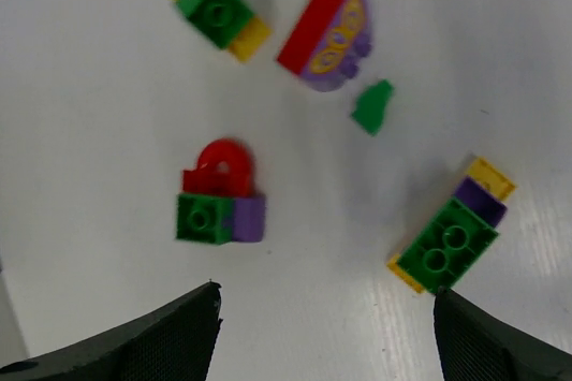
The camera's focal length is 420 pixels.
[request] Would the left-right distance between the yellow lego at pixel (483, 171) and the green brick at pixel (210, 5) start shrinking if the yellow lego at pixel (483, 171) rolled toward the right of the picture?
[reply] No
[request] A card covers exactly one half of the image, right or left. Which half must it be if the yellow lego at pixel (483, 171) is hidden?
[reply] Right
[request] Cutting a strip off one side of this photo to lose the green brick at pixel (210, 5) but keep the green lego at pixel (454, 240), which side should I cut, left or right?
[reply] Left
